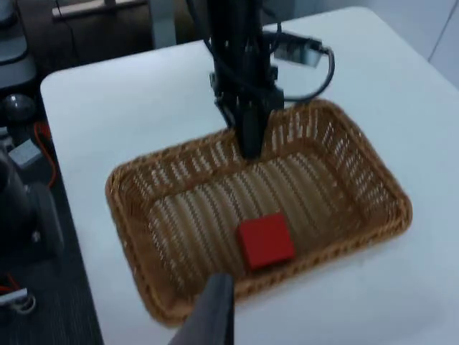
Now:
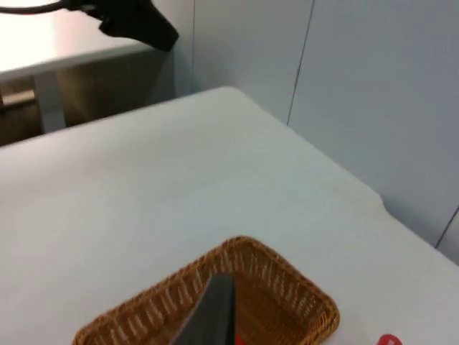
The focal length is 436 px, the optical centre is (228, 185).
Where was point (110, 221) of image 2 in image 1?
hidden
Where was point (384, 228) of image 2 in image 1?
out of view
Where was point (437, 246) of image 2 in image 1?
out of view
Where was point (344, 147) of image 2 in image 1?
out of view
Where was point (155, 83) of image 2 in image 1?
out of view
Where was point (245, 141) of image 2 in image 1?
[375, 73]
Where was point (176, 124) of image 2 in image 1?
hidden
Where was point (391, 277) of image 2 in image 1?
out of view
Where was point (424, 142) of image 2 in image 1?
out of view
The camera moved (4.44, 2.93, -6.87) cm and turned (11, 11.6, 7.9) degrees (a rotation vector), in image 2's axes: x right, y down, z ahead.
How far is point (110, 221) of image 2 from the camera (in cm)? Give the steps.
Same point in image 1: hidden, so can't triangulate
Depth by eye ≈ 73.3 cm
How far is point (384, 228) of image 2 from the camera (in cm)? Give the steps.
Same point in image 1: out of view, so can't triangulate
Depth by eye ≈ 79.9 cm
